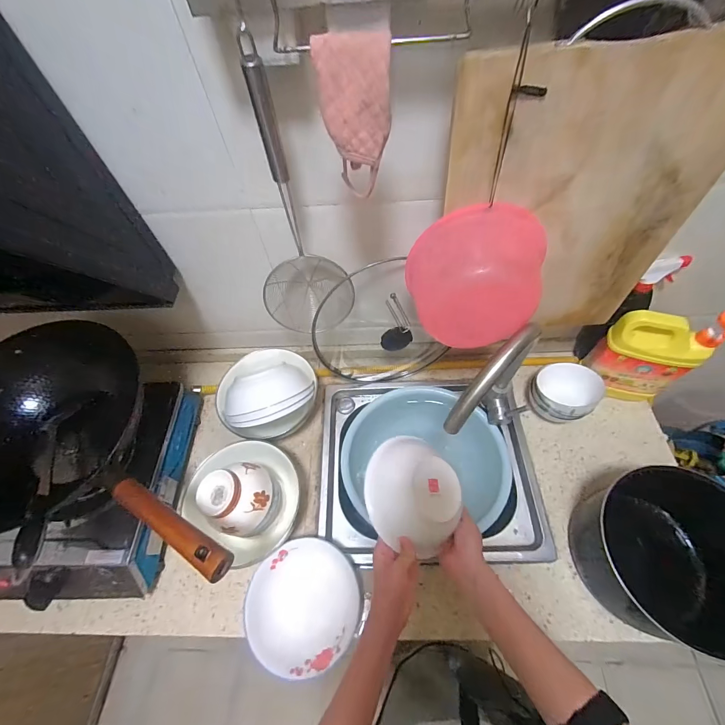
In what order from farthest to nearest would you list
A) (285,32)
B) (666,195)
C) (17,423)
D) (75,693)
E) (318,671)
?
(75,693)
(17,423)
(318,671)
(666,195)
(285,32)

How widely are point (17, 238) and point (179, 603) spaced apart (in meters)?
0.601

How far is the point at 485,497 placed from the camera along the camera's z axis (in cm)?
66.9

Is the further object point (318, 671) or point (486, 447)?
point (486, 447)

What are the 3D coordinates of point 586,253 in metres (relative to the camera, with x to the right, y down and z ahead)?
(0.316, -0.153, 0.481)

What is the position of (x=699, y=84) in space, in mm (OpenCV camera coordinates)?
(315, -259, 319)

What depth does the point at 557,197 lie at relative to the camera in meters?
0.416

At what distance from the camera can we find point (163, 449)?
638 millimetres

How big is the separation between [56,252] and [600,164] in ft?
2.228

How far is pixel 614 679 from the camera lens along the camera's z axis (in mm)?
1100

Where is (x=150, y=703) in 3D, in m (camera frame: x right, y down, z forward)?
(-0.715, 1.148, 1.150)

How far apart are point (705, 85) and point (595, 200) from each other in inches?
4.76

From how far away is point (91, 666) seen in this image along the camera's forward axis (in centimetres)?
105.9

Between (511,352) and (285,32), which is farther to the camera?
(511,352)

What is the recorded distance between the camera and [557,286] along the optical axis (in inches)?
20.41

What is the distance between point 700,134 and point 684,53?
89 mm

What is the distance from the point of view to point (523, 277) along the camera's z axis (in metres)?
0.426

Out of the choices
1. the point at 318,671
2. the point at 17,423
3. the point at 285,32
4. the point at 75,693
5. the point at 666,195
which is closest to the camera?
the point at 285,32

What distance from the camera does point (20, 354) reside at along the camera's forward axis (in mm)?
638

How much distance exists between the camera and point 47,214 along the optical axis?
0.418m

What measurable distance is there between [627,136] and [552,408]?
445 millimetres

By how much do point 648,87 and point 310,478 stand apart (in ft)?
2.366

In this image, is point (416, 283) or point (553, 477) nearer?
point (416, 283)
